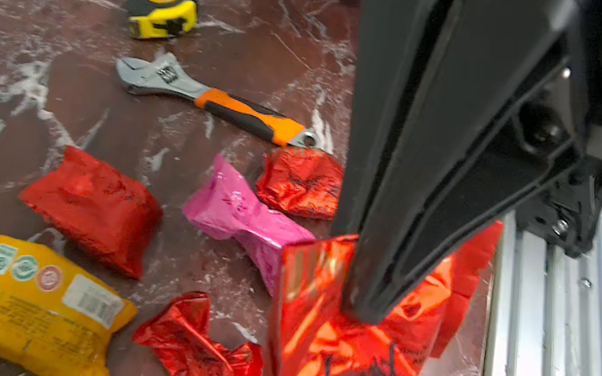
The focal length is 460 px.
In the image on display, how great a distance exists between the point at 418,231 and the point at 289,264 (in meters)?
0.033

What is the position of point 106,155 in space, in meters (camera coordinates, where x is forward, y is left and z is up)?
(0.376, 0.166, 0.026)

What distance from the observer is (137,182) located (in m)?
0.339

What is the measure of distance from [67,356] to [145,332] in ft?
0.152

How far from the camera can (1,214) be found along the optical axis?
13.02 inches

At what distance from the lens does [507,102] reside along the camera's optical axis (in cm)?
10.1

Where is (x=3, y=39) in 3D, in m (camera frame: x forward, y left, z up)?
(0.406, 0.281, 0.131)

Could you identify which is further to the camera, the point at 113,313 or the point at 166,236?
the point at 166,236

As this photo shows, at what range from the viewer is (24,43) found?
1.343ft

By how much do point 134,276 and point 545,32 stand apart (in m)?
0.305

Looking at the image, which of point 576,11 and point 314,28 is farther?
point 314,28

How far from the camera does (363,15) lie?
0.121m

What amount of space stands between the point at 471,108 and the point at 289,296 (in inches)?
2.26

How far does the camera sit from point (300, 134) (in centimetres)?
42.6

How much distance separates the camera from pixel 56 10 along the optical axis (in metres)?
0.439

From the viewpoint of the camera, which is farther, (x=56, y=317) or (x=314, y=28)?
(x=314, y=28)

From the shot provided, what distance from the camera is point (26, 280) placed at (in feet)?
0.925

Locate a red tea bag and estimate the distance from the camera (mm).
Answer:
(335, 355), 118 mm
